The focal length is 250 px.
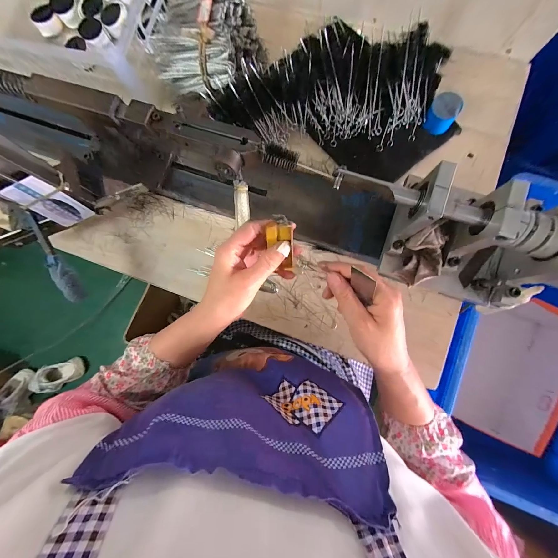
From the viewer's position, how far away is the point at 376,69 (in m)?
0.381

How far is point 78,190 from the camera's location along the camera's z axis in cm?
36.2

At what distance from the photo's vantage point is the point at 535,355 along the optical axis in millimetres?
594

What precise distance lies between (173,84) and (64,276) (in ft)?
1.267

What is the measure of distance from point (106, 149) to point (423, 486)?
62.8 cm

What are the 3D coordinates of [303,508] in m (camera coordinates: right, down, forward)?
(0.016, 0.146, 0.157)

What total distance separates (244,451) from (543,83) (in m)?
1.424

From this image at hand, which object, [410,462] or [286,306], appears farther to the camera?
[286,306]

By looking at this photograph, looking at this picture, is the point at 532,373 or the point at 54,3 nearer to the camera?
the point at 54,3

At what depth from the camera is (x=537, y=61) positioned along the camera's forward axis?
2.844 ft

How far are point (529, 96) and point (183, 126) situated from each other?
51.69 inches

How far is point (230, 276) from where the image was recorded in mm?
252

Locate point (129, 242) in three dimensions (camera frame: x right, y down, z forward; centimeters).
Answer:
(-27.5, -6.7, 45.7)

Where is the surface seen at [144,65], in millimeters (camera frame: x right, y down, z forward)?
(-237, -377, 437)

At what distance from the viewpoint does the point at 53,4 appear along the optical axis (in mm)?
487

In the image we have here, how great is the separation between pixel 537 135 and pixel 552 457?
1.035 m

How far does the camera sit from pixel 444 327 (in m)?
0.412

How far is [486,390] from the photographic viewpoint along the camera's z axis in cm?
64.8

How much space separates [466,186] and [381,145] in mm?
171

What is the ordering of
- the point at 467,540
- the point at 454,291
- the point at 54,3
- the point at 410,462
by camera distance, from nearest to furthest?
1. the point at 467,540
2. the point at 410,462
3. the point at 454,291
4. the point at 54,3

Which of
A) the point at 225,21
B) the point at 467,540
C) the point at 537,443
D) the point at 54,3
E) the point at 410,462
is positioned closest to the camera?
the point at 467,540

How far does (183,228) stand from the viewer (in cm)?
45.6

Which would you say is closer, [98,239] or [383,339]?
[383,339]
